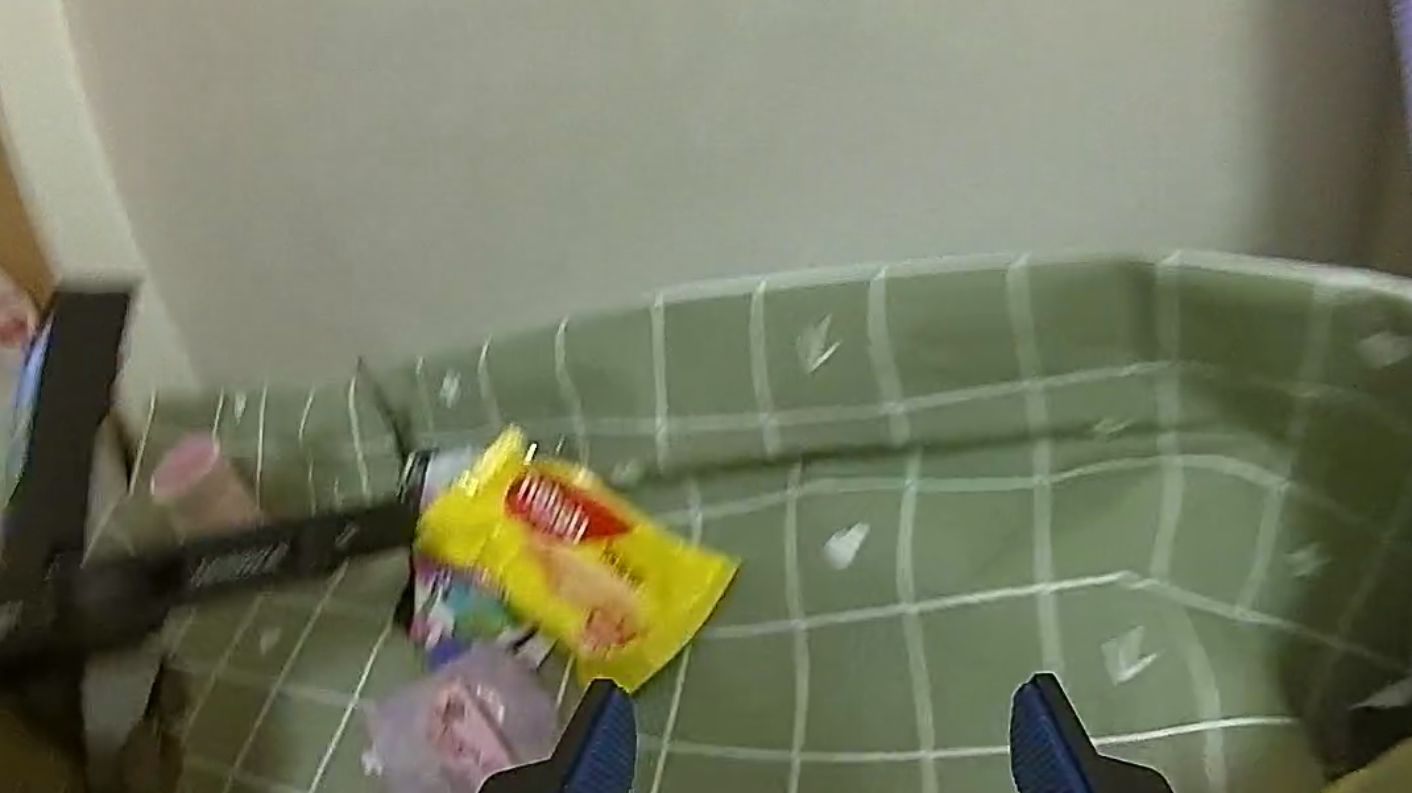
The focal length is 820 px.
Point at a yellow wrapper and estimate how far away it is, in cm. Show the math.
Pixel: (575, 555)
Edges: (530, 622), (611, 492)
Span in pixels = √((611 - 530)² + (622 - 492)²) = 153 px
True span ≈ 6.0 cm
Depth = focal length × true span / span in pixels = 820 × 6.0 / 153 = 32.2 cm
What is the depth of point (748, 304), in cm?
28.4
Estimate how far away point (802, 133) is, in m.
0.274
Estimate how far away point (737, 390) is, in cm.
29.3
